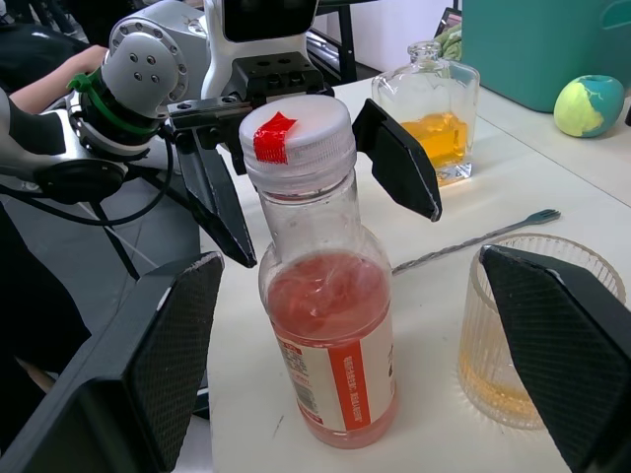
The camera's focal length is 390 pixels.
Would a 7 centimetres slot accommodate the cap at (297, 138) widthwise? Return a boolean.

True

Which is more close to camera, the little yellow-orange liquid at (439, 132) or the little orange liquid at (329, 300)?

The little orange liquid.

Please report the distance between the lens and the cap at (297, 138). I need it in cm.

11.9 centimetres.

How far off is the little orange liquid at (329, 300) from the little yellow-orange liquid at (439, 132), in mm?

285 millimetres.

